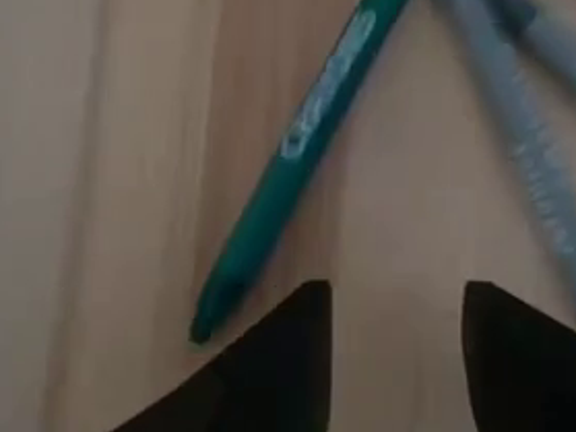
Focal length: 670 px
Prompt: Is it more than 20 centimetres from the camera to the point at (288, 418)?
Response: no

Prompt: Could you work out the distance between the point at (279, 27) and the point at (13, 333) (cm)? No need to be exact.
Response: It comes to 8 centimetres.

Prompt: Find the distance between the point at (300, 189) and the point at (288, 418). Measure in cm. No need to be exact.
Response: My estimate is 6 centimetres.

Prompt: does the camera sit more than 20 centimetres from the point at (300, 189)
Response: no

Prompt: What is the distance between the camera and the point at (486, 118) (cm)? No need to be exact.
Response: Looks like 13 centimetres.

Prompt: Give the depth of the point at (40, 275) relative to the camera. Measure in cm. No need to be exact.
Response: It's roughly 13 centimetres from the lens.

